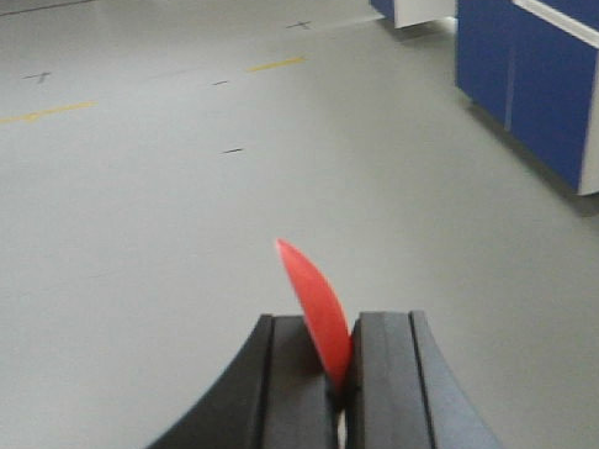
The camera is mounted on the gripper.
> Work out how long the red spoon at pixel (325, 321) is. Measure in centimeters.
I'd say 2.3 cm.
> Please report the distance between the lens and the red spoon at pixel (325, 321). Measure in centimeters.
The camera is 10.5 cm from the red spoon at pixel (325, 321).
